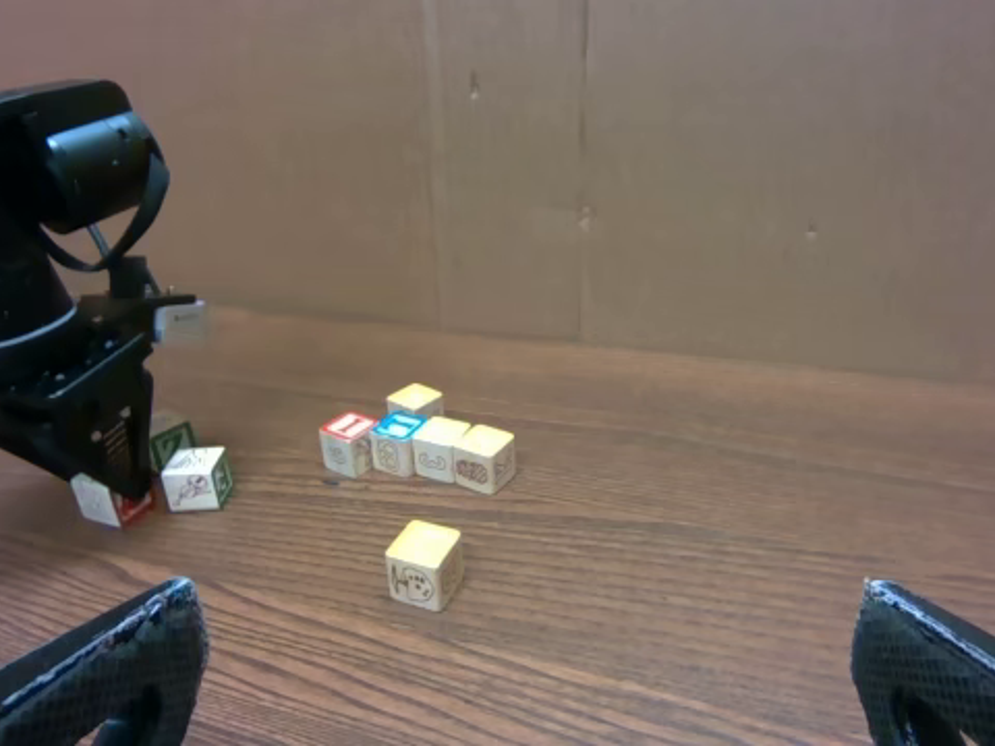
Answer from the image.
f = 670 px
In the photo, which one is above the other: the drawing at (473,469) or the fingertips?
the drawing at (473,469)
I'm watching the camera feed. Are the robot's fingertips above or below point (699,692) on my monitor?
above
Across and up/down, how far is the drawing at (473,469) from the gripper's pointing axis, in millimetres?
left by 35, down by 165
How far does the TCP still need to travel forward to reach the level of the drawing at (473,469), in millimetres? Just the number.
293
